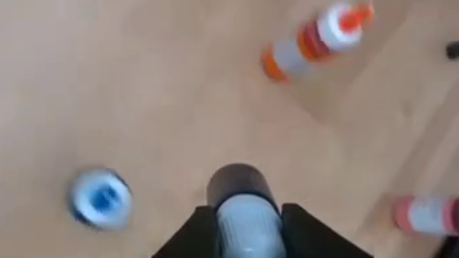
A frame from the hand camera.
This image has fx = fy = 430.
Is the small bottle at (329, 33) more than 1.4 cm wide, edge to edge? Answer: Yep
